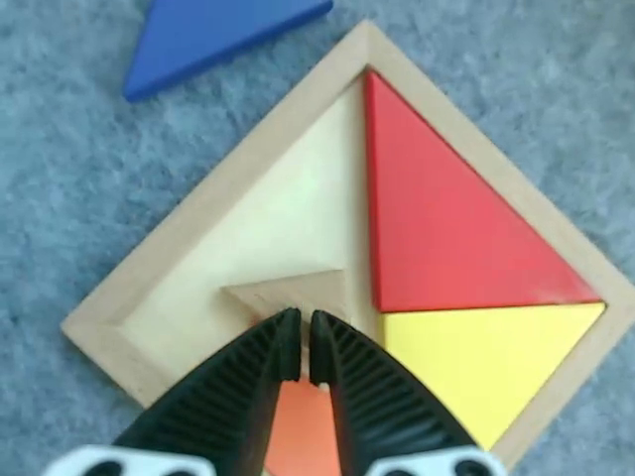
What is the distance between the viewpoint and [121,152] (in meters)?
0.128

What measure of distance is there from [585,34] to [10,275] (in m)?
0.190

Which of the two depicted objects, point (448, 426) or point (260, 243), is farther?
point (260, 243)

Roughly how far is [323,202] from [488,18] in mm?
80

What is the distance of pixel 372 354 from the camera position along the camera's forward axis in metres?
0.103

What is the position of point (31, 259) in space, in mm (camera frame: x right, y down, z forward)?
(-82, 6, 124)

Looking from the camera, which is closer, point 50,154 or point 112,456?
point 112,456

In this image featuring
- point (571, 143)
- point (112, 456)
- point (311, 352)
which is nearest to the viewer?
point (112, 456)

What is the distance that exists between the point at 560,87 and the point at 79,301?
16.0 centimetres

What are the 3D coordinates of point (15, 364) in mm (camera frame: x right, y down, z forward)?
(-86, 35, 122)

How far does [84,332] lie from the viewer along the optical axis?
0.117 m

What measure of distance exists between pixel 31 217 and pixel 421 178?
0.110m

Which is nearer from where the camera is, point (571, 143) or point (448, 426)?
point (448, 426)

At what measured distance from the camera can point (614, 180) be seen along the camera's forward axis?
0.481 ft

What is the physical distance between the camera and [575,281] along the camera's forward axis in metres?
0.134

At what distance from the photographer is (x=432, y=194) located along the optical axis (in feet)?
0.423

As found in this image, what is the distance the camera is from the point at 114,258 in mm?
127

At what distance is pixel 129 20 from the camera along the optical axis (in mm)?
129

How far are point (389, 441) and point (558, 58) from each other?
0.132 metres

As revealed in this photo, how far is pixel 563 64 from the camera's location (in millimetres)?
146

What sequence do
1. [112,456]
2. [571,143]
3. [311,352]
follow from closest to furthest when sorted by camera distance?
1. [112,456]
2. [311,352]
3. [571,143]

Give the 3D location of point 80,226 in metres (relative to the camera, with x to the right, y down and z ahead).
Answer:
(-0.070, -0.003, 0.126)
